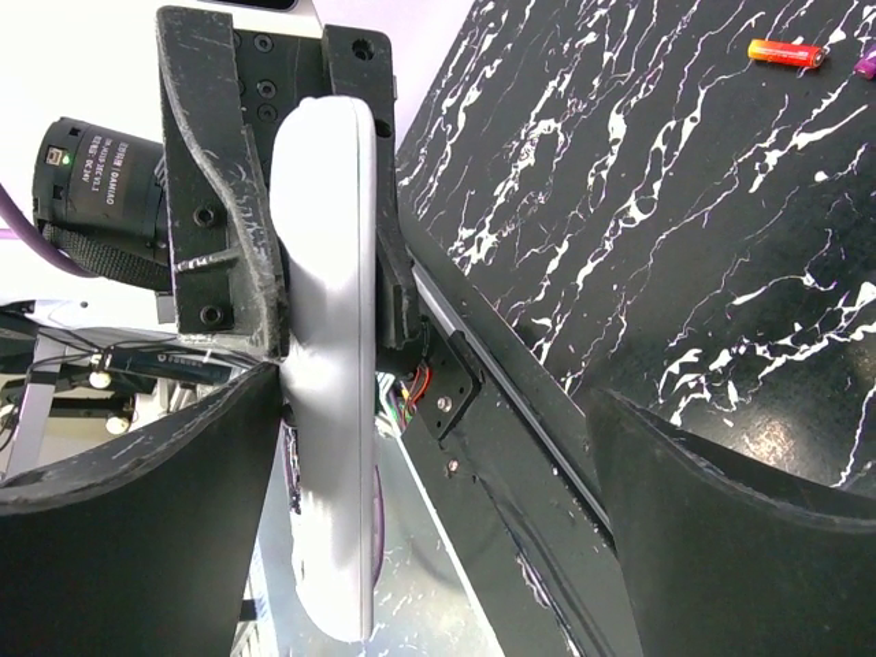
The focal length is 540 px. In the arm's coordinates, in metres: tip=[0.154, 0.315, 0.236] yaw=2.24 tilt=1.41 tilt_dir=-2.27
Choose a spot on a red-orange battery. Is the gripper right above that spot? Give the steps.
Red-orange battery: pixel (764, 51)
Where the gripper would land: (437, 404)
Error right in the image ~ 0.064 m
Error up in the image ~ 0.242 m
Image right, in the arm's axes = (cos(yaw), sin(yaw)) = (cos(2.24), sin(2.24)) = (-0.620, 0.784)
Image up, in the arm's axes = (-sin(yaw), cos(yaw)) = (-0.784, -0.620)
Move = error right * image right + error up * image up = 0.064 * (-0.620, 0.784) + 0.242 * (-0.784, -0.620) = (-0.229, -0.100) m
Target = tip + move = (0.154, 0.315) + (-0.229, -0.100) = (-0.075, 0.215) m
Distance to move = sqrt((-0.229)**2 + (-0.100)**2) = 0.250 m
Lined up (within 0.02 m)? 0.250 >= 0.02, so no
